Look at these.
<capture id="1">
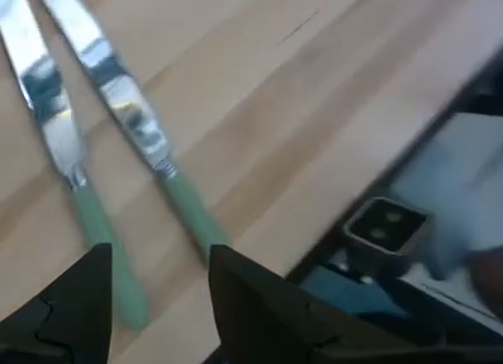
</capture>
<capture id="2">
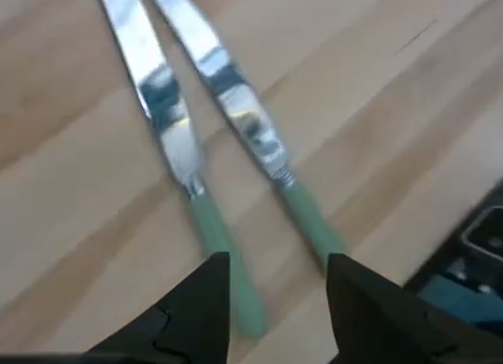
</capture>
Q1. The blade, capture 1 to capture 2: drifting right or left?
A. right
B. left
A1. A.

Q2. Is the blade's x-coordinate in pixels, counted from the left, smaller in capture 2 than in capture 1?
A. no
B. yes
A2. A.

